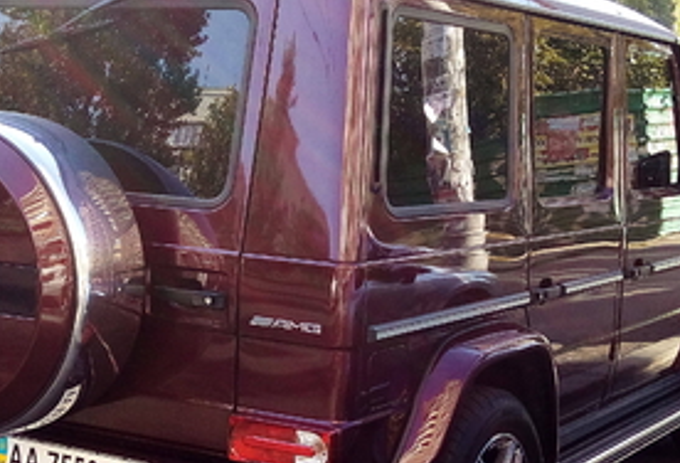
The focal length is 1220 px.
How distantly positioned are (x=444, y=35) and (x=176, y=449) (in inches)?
56.2

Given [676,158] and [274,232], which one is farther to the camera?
[676,158]

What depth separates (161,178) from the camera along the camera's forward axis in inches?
134

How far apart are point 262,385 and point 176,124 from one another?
0.79 m

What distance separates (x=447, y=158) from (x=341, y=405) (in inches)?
35.5

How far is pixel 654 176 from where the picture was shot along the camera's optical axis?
513cm

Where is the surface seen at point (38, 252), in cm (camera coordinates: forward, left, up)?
(305, 76, -5)

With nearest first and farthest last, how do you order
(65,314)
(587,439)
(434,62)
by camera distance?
(65,314) → (434,62) → (587,439)

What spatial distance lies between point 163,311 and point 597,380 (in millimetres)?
1951

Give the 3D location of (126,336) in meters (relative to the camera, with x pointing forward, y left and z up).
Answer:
(3.21, 0.56, -0.28)

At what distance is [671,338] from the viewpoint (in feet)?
17.6

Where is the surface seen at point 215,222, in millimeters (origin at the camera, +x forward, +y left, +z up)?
(3272, 334, 23)

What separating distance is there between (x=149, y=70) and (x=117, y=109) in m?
0.15

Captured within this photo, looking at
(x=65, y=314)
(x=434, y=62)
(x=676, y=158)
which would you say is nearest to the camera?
(x=65, y=314)

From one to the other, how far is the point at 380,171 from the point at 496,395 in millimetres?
843

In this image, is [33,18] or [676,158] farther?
[676,158]

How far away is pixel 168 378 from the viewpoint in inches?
131

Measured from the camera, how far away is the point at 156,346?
333 centimetres

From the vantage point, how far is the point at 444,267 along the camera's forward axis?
11.5ft

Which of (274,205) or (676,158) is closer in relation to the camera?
(274,205)

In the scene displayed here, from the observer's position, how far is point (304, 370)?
10.3 feet

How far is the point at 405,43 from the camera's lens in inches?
136

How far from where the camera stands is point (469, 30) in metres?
3.76
